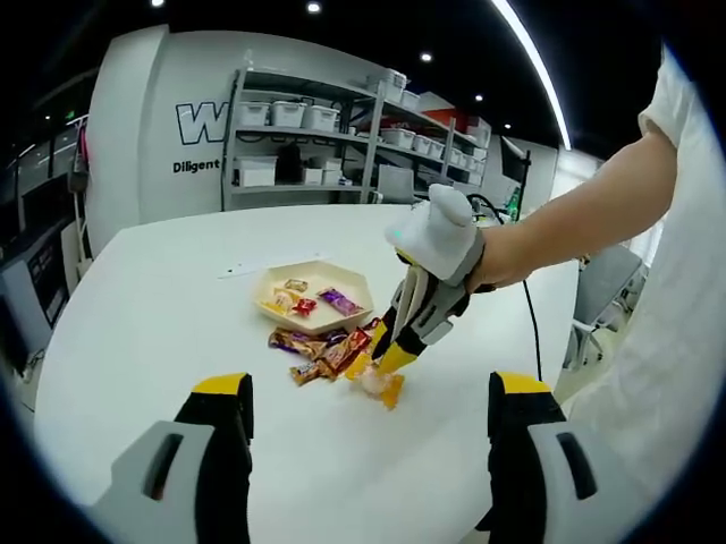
### Please identify which of the spot at <311, 329> and the spot at <296, 115> is nearest the camera. Reply in plain English.
The spot at <311, 329> is closer.

### distance camera the spot at <186, 288>
(in centimeters) Reply in plain English.
Around 38.1 cm.

### Please tell me the depth of the spot at <518, 302> as seen from the camera. (in centimeters) Reply in plain English.
54.5 cm.

### Let me know the depth of the spot at <450, 98>. (in centimeters) Reply in plain English.
347.4 cm from the camera.

### checking depth order, the spot at <418, 368> or the spot at <280, 299> nearer the camera? Reply in plain English.
The spot at <418, 368>, it seems.

### dist the spot at <450, 98> to the spot at <186, 288> (centimeters)? Reply in plain English.
It's about 494.3 cm.

